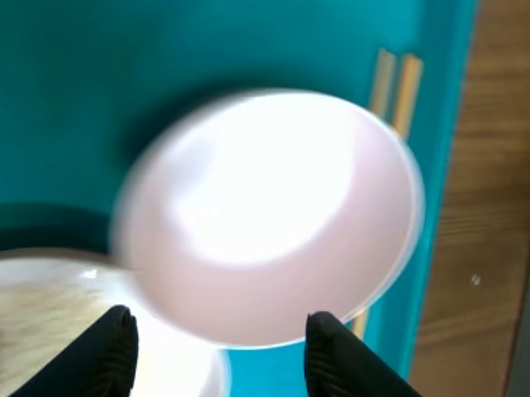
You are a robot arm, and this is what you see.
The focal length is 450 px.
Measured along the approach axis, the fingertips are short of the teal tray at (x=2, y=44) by 0.108 m.
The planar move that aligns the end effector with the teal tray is 0.086 m left and 0.039 m up.
